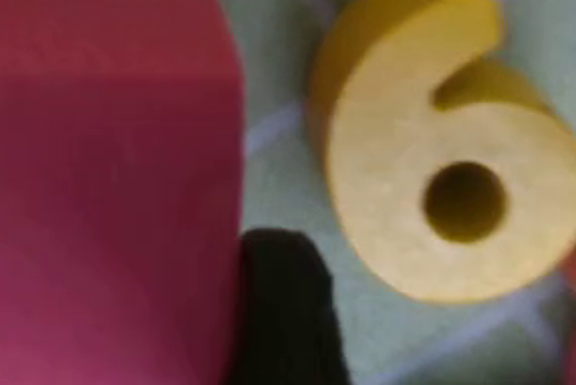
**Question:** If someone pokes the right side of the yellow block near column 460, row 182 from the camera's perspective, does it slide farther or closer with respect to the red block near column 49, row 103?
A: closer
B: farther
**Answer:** A

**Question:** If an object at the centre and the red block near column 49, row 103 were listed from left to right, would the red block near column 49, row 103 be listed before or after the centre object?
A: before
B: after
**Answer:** A

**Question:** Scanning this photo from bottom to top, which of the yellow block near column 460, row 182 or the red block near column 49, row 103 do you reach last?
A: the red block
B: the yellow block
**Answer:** A

